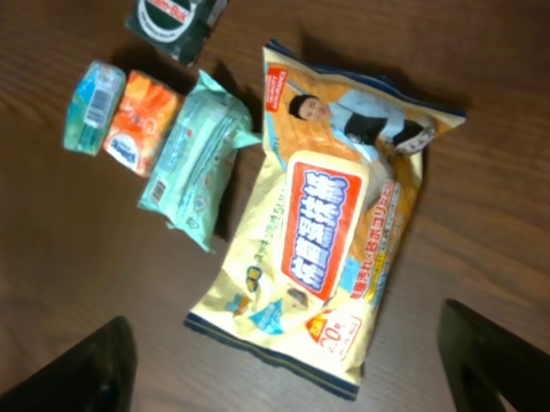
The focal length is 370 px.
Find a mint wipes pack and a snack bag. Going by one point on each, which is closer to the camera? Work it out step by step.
Mint wipes pack: pixel (173, 23), depth: about 29.2 cm
Snack bag: pixel (288, 307), depth: about 25.4 cm
Comparison: 25.4 < 29.2
Closer: snack bag
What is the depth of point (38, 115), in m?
0.382
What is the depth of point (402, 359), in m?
0.263
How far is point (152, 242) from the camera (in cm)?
33.6
